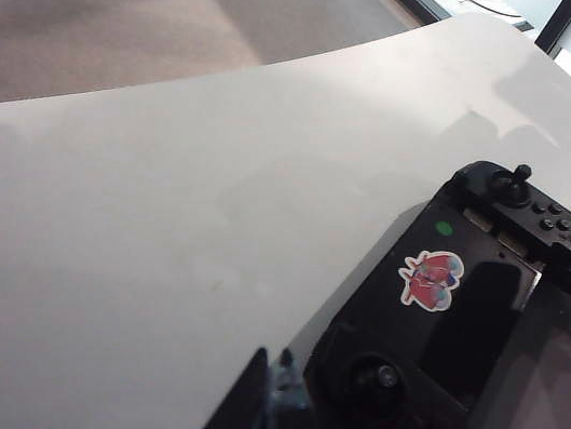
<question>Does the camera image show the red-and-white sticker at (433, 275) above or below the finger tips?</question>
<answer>Above</answer>
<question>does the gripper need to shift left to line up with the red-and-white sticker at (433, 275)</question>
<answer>Nope</answer>
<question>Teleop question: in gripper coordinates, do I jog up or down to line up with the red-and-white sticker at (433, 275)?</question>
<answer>Down</answer>
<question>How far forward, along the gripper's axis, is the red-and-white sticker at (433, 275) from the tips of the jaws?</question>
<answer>0.170 meters</answer>
